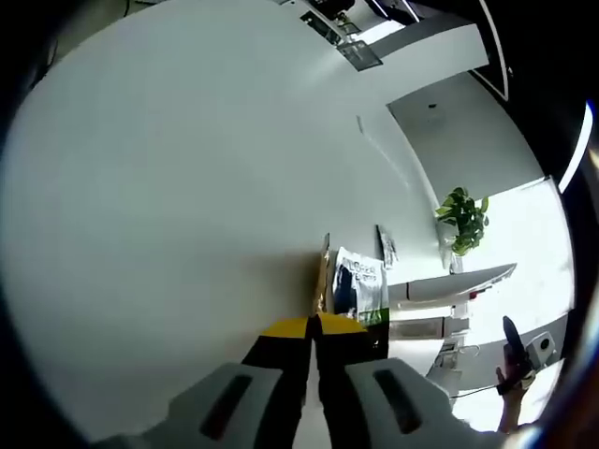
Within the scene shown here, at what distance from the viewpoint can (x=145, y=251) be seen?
0.077 m

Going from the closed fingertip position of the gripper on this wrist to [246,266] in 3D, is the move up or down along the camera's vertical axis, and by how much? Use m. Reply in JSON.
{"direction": "up", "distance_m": 0.024}

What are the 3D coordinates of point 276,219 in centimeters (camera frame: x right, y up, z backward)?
(-2.0, 0.4, -14.6)

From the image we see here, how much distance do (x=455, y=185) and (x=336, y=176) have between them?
105.49 inches

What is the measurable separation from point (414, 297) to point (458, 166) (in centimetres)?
278.5

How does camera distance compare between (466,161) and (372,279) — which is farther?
(466,161)

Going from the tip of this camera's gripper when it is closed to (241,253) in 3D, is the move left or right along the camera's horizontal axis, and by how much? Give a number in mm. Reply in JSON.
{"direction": "left", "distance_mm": 36}

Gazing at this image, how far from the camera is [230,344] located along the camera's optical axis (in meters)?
0.095

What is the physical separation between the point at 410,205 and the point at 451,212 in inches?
22.23

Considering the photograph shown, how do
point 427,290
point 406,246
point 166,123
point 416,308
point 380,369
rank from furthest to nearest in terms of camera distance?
point 406,246 → point 416,308 → point 427,290 → point 166,123 → point 380,369

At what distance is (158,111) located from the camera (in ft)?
0.301

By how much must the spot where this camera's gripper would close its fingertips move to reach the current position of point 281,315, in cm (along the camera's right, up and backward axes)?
(-1.2, -1.2, 0.0)

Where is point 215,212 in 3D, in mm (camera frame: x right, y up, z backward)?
(-53, 7, -113)

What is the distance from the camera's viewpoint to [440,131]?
2200 millimetres

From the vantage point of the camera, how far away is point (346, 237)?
0.205m

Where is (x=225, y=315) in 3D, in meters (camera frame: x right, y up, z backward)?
(-0.045, -0.053, -0.099)

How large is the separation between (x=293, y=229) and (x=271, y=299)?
2.24 inches

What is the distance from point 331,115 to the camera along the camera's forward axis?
270 millimetres

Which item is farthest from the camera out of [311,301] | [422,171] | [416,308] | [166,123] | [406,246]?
[422,171]

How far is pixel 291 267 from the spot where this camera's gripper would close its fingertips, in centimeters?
2.8

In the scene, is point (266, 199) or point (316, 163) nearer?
point (266, 199)

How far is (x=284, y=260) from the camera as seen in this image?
0.462 feet

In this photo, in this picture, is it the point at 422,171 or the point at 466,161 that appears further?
the point at 466,161

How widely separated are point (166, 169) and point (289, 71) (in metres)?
0.241

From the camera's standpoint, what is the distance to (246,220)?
0.128 meters

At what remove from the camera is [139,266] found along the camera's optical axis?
0.073m

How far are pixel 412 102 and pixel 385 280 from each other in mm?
3700
